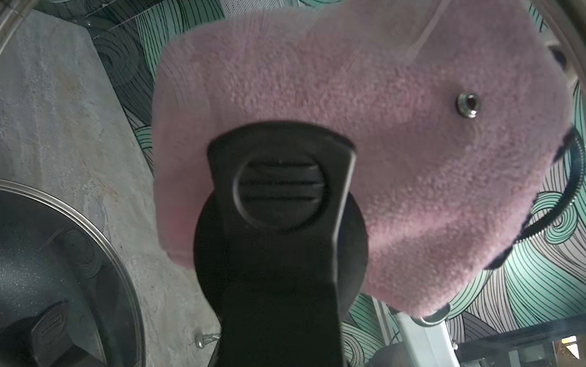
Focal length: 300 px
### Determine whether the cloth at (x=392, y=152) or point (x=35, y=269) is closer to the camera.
The cloth at (x=392, y=152).

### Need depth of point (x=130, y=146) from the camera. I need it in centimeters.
62.5 cm.

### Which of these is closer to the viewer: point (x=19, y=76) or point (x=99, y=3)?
Point (x=19, y=76).

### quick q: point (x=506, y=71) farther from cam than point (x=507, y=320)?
No.

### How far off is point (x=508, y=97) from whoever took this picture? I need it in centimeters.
11.2 cm.

